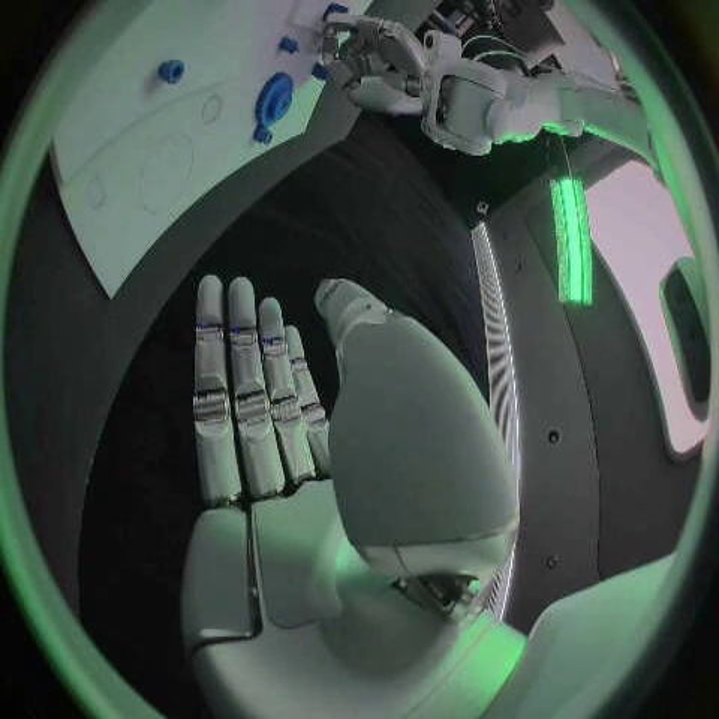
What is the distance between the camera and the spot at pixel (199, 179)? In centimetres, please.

It's 15 cm away.

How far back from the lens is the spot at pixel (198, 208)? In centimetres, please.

That's 18 cm.

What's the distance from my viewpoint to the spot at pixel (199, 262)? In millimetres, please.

Somewhere near 248 mm.

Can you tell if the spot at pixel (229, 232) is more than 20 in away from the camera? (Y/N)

N

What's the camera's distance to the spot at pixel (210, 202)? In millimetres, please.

That's 199 mm.

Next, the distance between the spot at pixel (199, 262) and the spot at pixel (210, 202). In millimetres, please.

approx 84 mm

